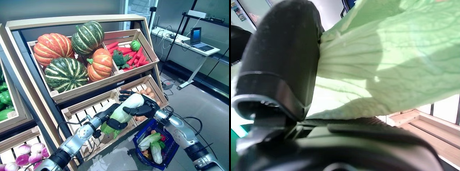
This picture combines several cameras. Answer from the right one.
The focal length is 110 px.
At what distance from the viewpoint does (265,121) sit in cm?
4.8

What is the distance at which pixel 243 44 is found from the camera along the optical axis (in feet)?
0.55
